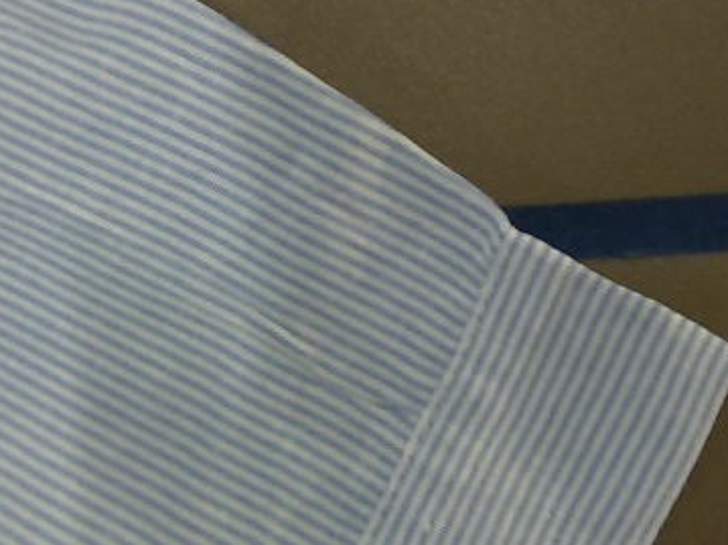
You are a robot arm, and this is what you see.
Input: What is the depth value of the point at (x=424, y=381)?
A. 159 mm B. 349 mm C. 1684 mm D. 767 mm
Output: A.
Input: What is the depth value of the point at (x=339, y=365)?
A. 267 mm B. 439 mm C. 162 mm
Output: C.
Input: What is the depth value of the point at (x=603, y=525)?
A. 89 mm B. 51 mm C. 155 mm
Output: C.
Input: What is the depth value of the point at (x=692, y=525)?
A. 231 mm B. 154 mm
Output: B.
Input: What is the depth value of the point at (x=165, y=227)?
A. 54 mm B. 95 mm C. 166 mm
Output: C.
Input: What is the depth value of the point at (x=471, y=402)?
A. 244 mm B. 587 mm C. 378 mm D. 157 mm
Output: D.
